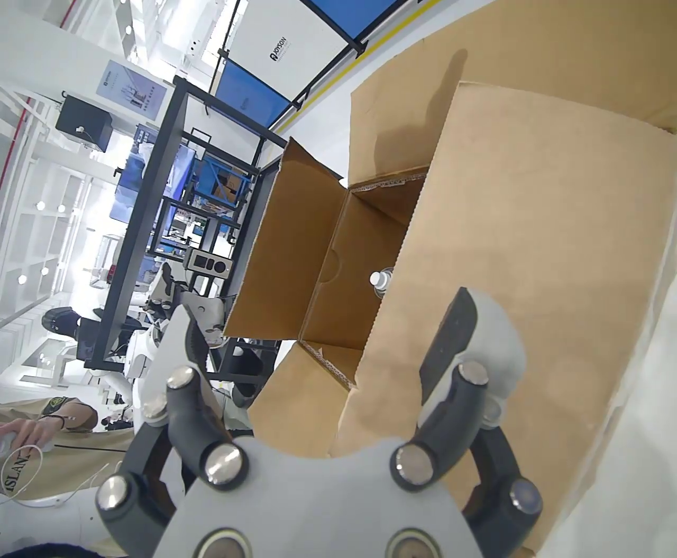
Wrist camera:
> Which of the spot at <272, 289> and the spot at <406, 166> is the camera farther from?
The spot at <272, 289>
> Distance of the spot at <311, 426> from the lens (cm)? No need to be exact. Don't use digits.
Twenty-seven centimetres
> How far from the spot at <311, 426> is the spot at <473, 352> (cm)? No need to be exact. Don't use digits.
Twenty-four centimetres
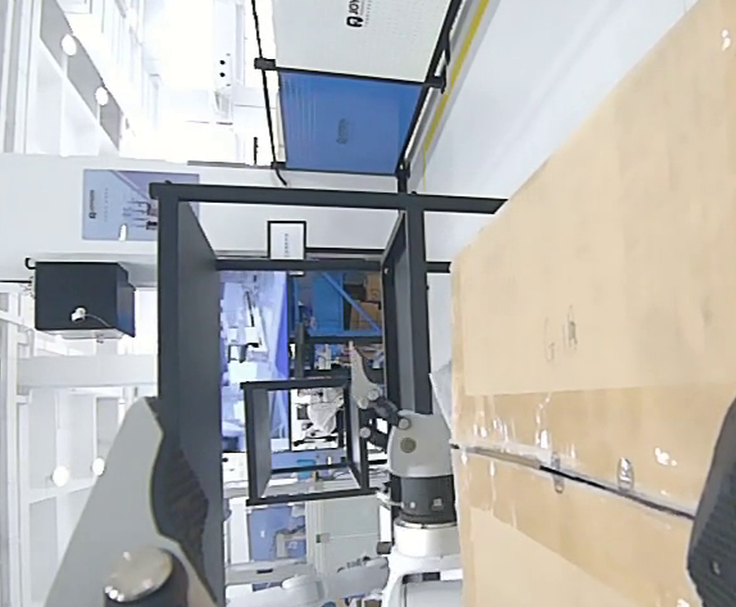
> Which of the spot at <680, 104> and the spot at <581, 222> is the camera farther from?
The spot at <581, 222>
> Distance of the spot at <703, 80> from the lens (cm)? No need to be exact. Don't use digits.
Thirteen centimetres
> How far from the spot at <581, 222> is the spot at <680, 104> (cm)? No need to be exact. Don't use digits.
Six centimetres
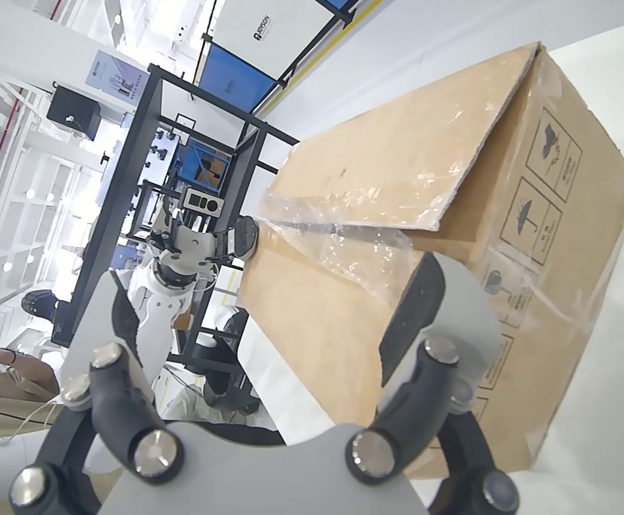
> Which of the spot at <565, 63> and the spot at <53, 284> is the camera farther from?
The spot at <53, 284>
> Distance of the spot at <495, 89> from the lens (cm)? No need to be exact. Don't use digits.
Sixteen centimetres
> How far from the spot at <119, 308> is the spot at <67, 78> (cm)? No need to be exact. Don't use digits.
Three hundred ninety-six centimetres
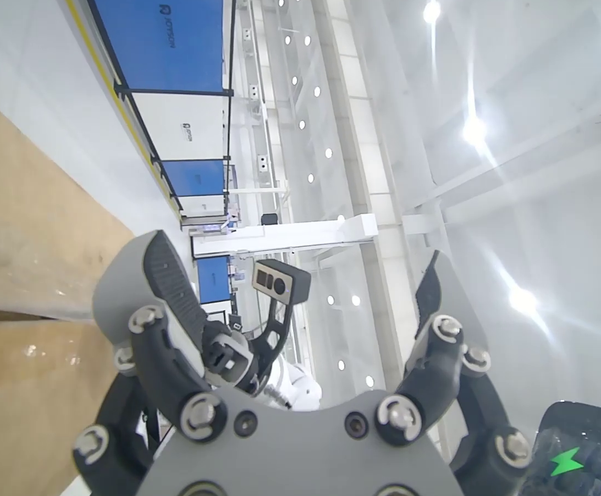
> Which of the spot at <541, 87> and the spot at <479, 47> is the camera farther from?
The spot at <479, 47>
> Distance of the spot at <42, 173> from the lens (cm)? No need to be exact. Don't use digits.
Seventeen centimetres
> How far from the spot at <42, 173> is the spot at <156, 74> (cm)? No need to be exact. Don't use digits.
Two hundred ninety-four centimetres
